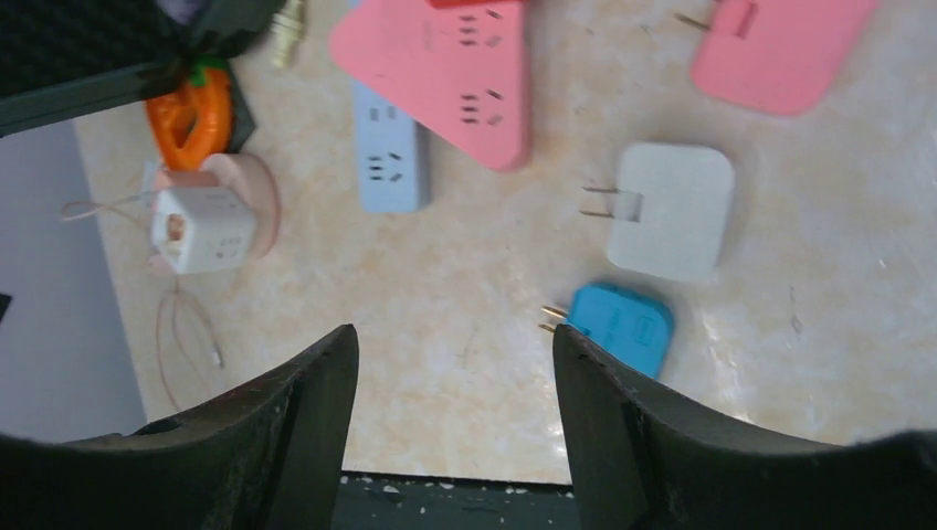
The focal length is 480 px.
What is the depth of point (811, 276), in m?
0.22
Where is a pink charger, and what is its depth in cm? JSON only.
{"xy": [438, 57], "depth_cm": 26.5}
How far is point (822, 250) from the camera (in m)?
0.21
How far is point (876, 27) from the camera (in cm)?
19.4
